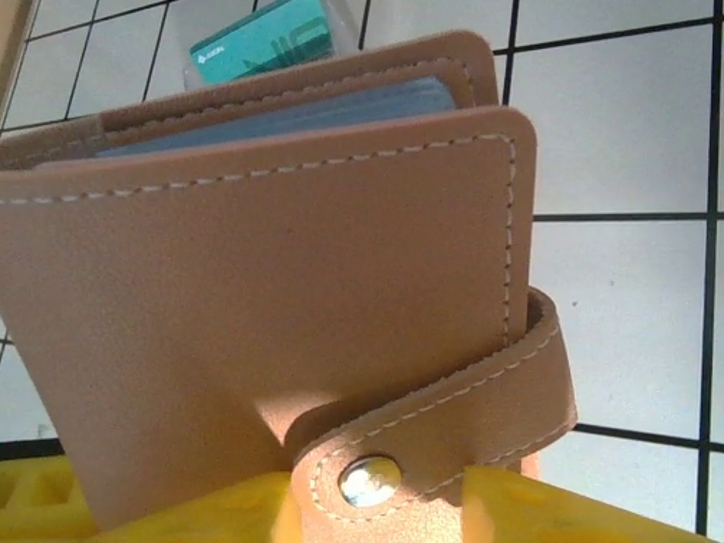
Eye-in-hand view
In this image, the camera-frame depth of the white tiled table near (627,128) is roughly 27.9 centimetres.
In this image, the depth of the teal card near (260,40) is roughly 31.7 centimetres.
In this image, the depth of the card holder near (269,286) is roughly 7.1 centimetres.
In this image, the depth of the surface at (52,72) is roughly 54.3 centimetres.
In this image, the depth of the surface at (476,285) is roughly 7.5 centimetres.
